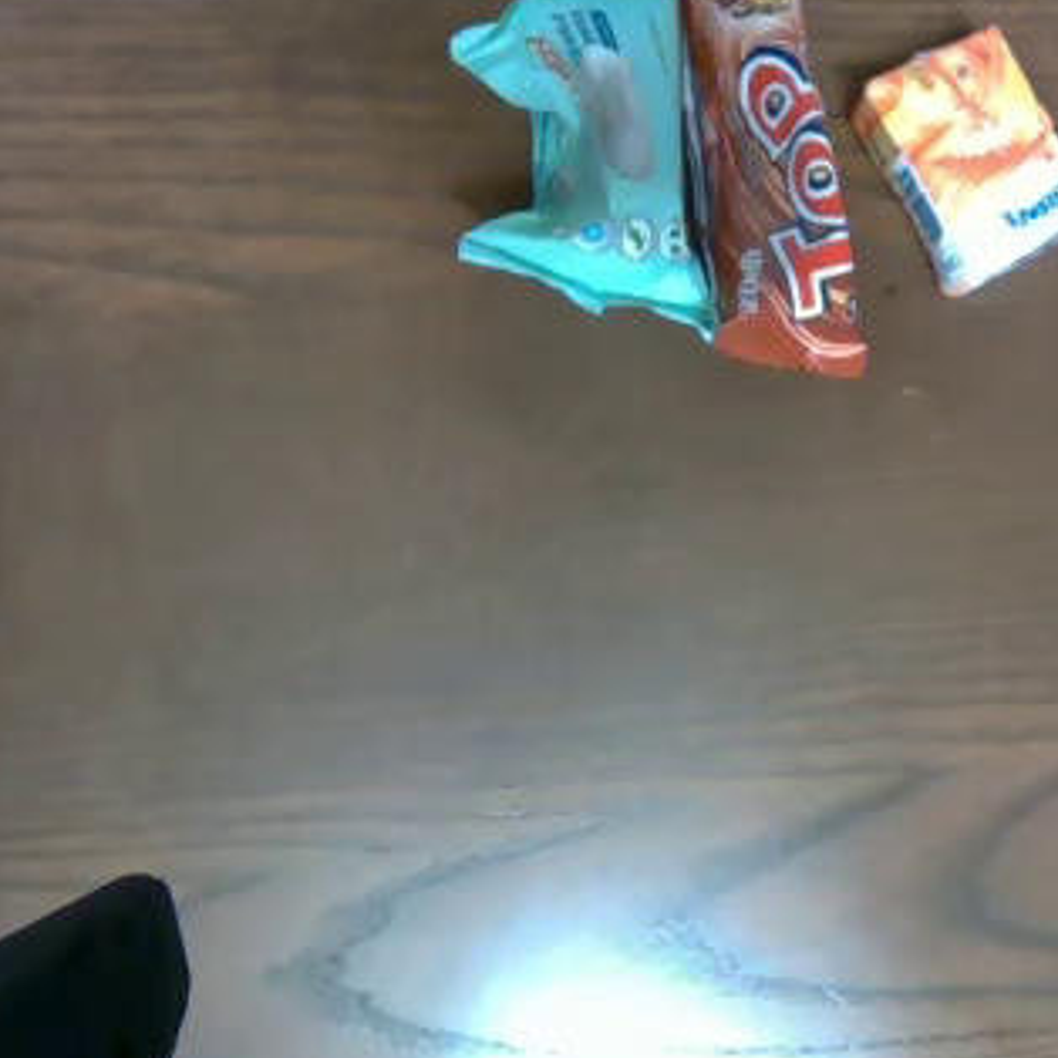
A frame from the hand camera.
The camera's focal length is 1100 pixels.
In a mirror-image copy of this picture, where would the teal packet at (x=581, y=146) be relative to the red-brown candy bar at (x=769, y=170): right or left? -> right
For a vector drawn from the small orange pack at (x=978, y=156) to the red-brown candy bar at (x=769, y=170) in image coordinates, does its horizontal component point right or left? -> left
